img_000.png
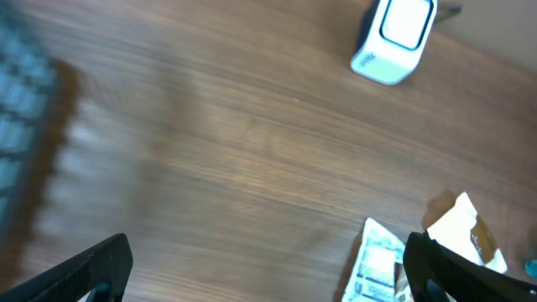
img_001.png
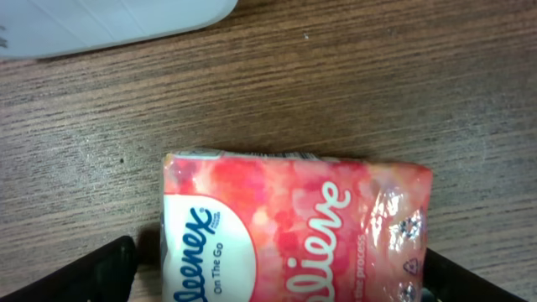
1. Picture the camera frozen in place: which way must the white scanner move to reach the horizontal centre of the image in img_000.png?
left
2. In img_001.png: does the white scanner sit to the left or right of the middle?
left
